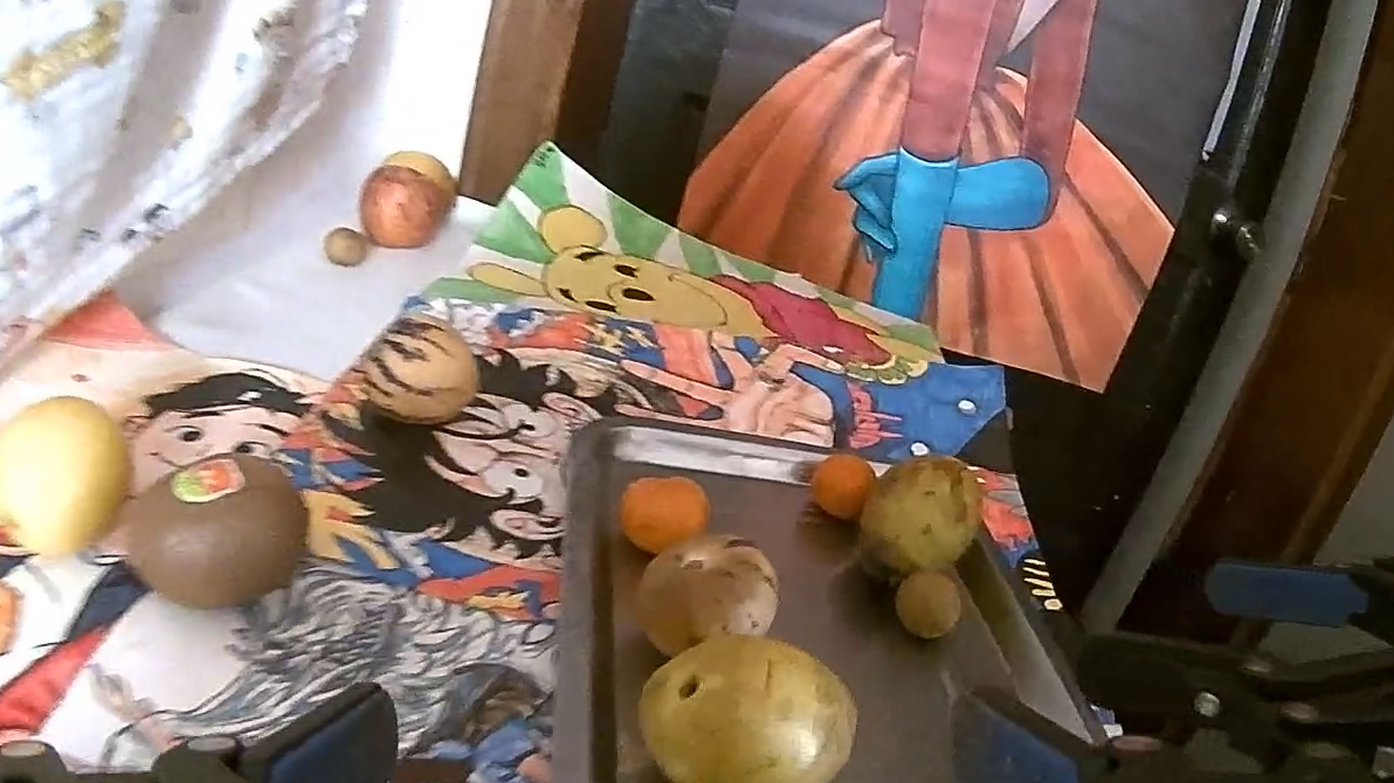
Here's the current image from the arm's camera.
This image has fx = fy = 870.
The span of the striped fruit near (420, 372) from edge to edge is 5.0 centimeters.
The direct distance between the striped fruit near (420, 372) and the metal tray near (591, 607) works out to 14.7 centimeters.
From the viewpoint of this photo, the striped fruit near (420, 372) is 37.6 centimeters away.
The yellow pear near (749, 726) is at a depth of 22.7 centimeters.
